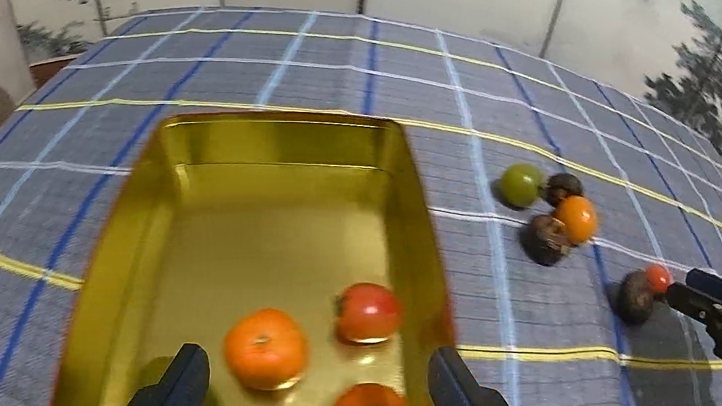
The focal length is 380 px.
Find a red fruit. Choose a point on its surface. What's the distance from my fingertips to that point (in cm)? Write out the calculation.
Where the fingertips would meet: pixel (315, 347), depth ≈ 13.1 cm
Red fruit: pixel (368, 309), depth ≈ 18.5 cm
Forward = object depth - fingertip depth = 18.5 - 13.1 = 5.4 cm
Right of the fingertips ≈ 2.6 cm
Down from the fingertips ≈ -0.5 cm
Straight-line distance = √(forward² + right² + down²) = √(5.4² + 2.6² + (-0.5)²) = 6.0 cm
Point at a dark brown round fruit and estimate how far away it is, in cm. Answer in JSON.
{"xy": [634, 304], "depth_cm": 19.9}
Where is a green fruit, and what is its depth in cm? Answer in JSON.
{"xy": [522, 181], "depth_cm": 25.7}
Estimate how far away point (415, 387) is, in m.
0.187
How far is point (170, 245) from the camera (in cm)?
23.6
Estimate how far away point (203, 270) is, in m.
0.226
